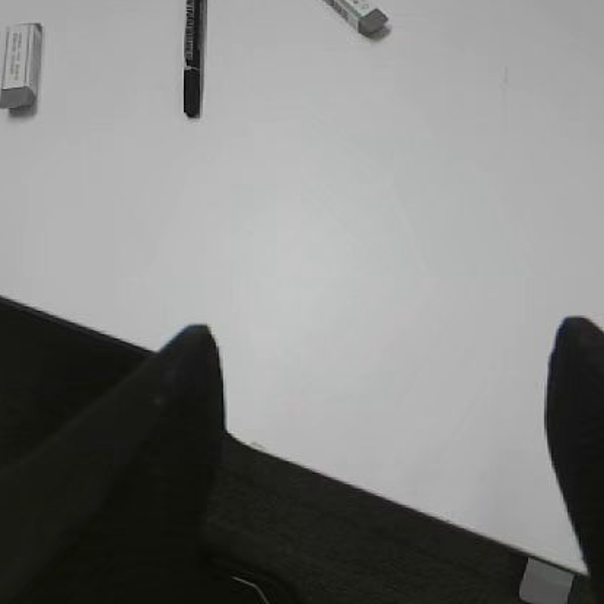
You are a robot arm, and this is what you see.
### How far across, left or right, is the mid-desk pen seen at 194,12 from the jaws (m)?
left by 0.107 metres

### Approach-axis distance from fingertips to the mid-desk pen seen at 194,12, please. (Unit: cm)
roughly 33.7 centimetres

